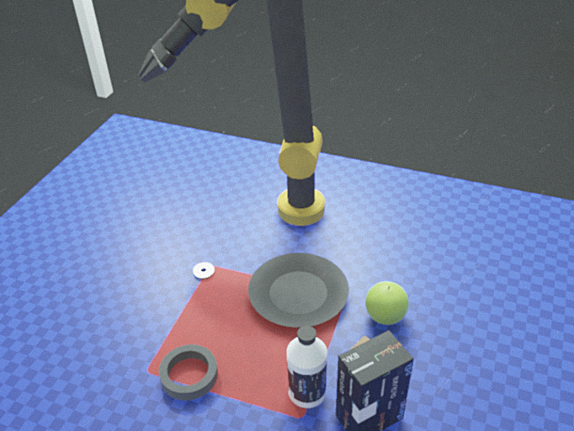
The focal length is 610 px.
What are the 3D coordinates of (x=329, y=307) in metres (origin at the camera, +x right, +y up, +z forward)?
(0.085, -0.185, 1.230)

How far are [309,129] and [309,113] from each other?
0.037m

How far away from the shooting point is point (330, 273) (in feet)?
4.270

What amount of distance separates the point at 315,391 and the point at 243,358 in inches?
6.84

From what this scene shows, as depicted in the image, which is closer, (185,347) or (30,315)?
(185,347)

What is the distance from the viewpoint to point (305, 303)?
124.9cm

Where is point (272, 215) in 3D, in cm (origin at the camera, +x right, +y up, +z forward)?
(-3.5, -0.1, 146.8)

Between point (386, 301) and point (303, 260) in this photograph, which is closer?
point (386, 301)

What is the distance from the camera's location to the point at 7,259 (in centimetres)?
137.6

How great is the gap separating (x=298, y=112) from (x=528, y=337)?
0.628 m

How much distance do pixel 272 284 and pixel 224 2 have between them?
0.581 meters

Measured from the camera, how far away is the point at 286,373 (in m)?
1.127

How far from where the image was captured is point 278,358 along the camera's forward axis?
1.153 m

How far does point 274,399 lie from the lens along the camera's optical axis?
1.086 m

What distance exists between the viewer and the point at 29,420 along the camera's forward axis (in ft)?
3.490

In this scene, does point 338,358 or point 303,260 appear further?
point 303,260

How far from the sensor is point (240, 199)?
1.520 metres
